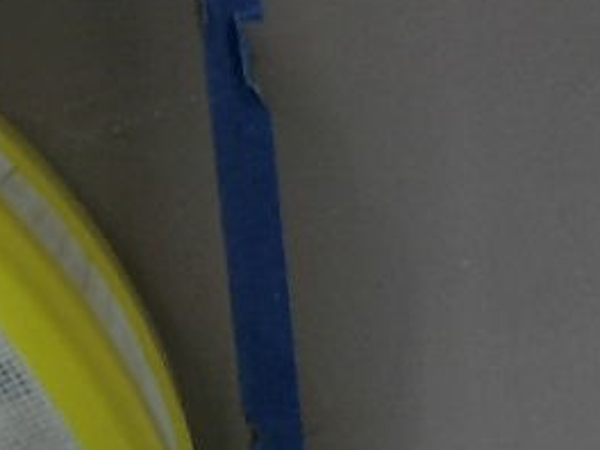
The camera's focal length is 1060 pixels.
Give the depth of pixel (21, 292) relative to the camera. It's about 11.2 centimetres away.
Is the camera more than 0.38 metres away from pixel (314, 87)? no
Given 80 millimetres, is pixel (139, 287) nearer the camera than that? no
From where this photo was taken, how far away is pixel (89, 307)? It's roughly 12.0 centimetres from the lens.
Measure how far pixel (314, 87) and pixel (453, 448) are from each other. Estimated: 6.7 centimetres.
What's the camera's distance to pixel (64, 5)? Approximately 16.7 centimetres.
